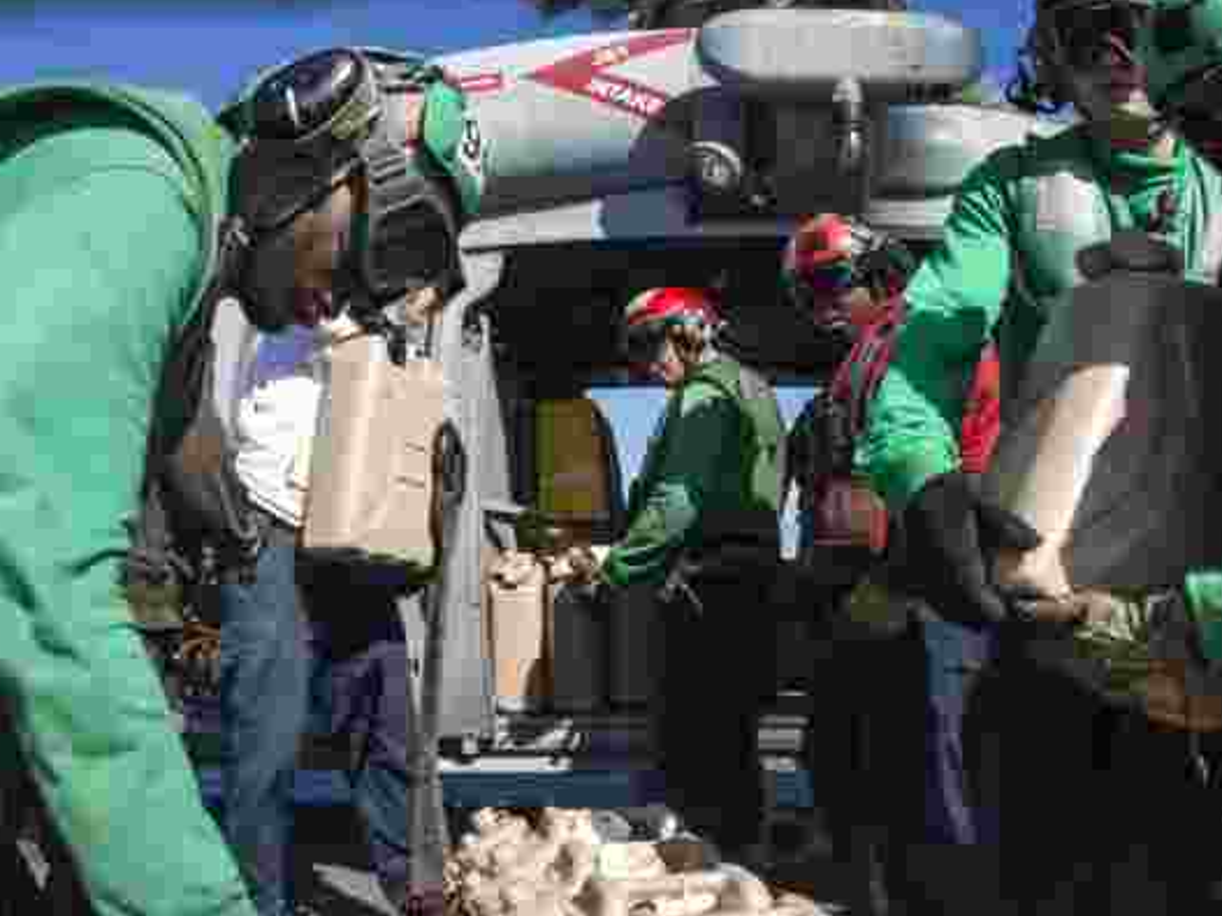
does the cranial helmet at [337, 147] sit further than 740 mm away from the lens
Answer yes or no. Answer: Yes
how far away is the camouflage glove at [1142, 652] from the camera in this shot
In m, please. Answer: Around 1.538 m.
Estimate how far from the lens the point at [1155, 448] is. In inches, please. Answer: About 61.7 in from the camera.
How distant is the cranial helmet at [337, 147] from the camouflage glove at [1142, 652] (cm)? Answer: About 83.5 cm apart.
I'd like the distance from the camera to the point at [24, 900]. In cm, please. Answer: I'd estimate 155.6 cm.
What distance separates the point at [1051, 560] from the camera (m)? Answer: It's about 1.575 m away.
